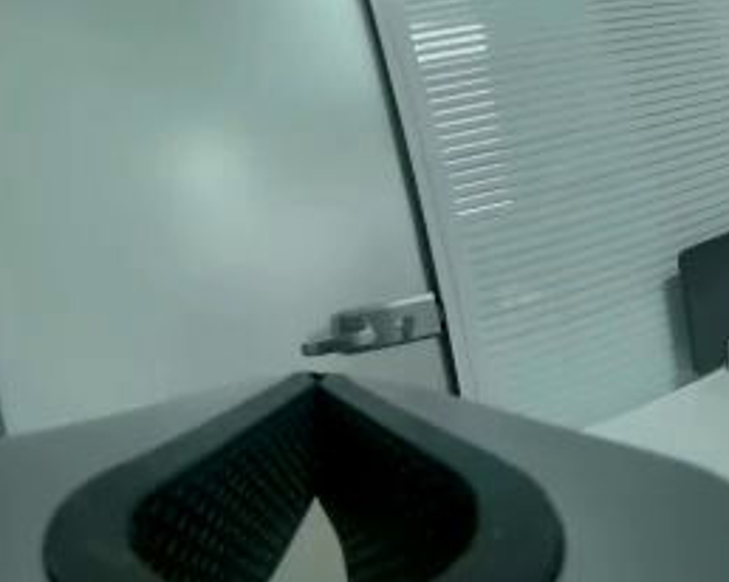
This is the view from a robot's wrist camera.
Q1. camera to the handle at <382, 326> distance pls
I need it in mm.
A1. 690 mm

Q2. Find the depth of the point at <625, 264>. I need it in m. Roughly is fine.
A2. 0.71 m

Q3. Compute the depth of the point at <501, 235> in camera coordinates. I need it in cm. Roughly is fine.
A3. 69 cm

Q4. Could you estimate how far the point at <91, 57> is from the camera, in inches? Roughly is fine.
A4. 24 in

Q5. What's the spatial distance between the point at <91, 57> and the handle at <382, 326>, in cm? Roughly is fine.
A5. 72 cm

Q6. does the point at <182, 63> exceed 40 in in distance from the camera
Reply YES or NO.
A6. NO

